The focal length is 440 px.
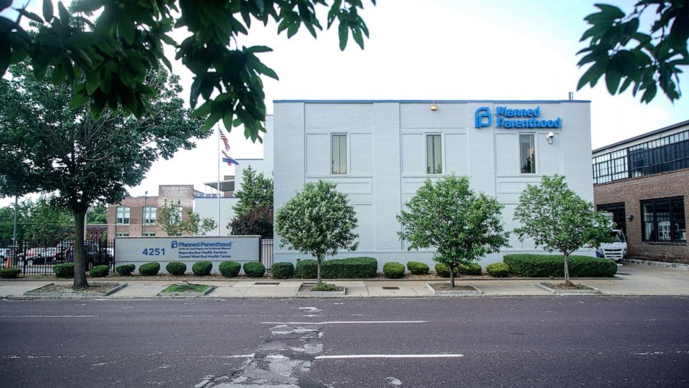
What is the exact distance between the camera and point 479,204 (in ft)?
54.3

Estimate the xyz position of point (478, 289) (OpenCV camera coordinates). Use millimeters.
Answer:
(5071, 3622, 16797)

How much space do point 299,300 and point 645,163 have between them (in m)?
26.4

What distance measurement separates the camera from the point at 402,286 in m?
18.1

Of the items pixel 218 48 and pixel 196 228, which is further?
pixel 196 228

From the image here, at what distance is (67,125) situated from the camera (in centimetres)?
1509

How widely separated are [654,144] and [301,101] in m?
23.1

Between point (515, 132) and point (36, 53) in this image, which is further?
point (515, 132)

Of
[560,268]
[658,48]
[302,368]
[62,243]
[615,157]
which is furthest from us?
[615,157]

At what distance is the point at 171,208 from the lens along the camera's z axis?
42.4 meters

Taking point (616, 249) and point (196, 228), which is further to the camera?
point (196, 228)

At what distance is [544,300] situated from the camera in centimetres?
1512

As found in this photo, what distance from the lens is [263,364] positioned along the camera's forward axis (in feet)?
24.0

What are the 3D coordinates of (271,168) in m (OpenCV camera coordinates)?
(-6.74, -2.33, 40.75)

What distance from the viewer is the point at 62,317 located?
11922mm

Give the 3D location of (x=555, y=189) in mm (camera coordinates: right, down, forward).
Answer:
(8201, -175, 17172)

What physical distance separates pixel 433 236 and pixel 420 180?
628cm

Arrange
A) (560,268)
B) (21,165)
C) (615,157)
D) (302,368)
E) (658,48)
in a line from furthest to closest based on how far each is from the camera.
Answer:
1. (615,157)
2. (560,268)
3. (21,165)
4. (302,368)
5. (658,48)

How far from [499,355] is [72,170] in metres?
15.9

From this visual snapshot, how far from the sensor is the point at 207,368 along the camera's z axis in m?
7.09

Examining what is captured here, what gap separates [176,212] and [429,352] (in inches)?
1555

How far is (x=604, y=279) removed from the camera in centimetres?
1977

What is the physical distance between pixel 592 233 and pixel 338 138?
12.3m
